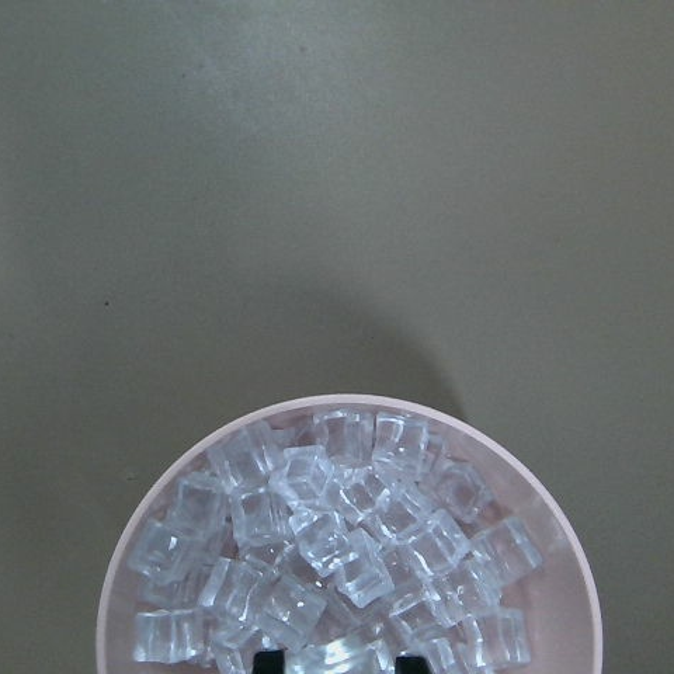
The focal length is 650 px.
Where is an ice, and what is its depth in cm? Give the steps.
Location: (166, 635)
Opposite edges: (135, 636), (204, 636)
Apparent size = 204 - 135 = 69 px
True size ≈ 3.1 cm
Depth = focal length × true size / apparent size = 650 × 3.1 / 69 = 29.2 cm
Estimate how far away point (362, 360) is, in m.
0.353
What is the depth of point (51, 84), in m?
0.354
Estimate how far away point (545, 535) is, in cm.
27.3
